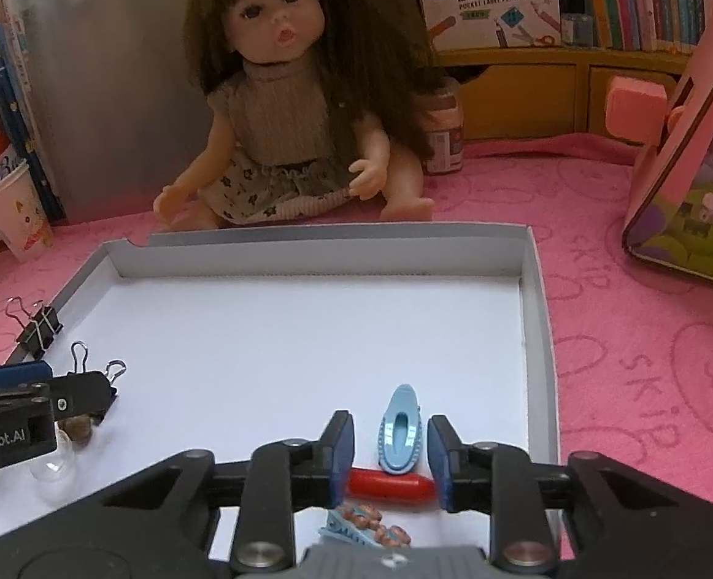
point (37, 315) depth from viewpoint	0.25 meters
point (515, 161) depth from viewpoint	0.36 meters
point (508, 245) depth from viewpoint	0.24 meters
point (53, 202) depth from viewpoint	0.44 meters
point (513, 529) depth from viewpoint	0.06 meters
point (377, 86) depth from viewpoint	0.30 meters
